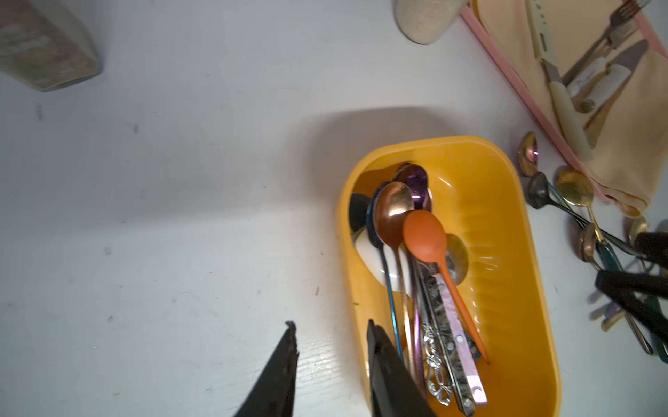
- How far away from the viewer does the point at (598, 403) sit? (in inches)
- 11.3 inches.
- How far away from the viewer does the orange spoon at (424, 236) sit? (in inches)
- 8.1 inches.
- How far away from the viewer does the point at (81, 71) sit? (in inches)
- 6.8 inches.
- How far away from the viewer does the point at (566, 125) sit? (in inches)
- 11.6 inches.
